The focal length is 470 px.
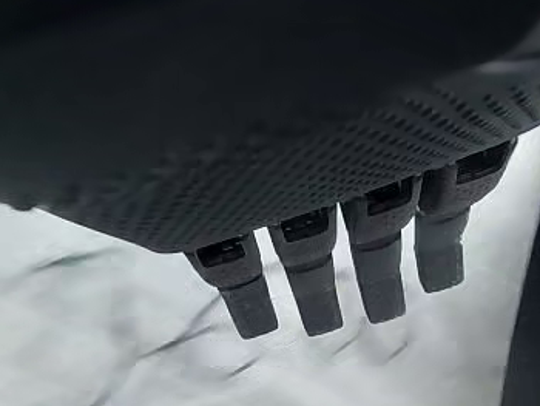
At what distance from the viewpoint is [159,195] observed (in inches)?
2.72

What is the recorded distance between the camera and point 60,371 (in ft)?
2.038

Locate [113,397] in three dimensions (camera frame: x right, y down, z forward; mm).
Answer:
(-220, 274, 634)

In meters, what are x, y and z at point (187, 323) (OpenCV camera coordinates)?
(-0.122, 0.179, 0.679)

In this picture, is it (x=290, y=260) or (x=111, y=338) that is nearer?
(x=290, y=260)

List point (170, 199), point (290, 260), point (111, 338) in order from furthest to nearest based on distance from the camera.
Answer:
point (111, 338)
point (290, 260)
point (170, 199)

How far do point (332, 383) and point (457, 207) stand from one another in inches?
28.69

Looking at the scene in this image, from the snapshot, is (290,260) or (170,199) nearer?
(170,199)

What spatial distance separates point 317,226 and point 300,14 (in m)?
0.077

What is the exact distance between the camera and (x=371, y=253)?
6.13 inches

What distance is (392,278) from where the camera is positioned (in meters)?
0.166

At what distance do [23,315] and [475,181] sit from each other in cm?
62.1

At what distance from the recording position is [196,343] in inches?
27.03

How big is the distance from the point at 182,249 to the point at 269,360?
69.7 centimetres

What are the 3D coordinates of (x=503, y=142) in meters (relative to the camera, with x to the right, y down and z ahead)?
(0.048, -0.012, 0.098)

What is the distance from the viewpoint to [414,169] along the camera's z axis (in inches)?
3.46

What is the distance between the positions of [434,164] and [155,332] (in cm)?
63.5

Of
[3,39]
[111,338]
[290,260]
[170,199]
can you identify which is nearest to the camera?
[3,39]

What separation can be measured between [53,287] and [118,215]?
2.007ft

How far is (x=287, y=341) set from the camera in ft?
2.486

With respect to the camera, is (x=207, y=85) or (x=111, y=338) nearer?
(x=207, y=85)

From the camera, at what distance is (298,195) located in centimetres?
8.3

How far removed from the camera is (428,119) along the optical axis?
7.0 centimetres
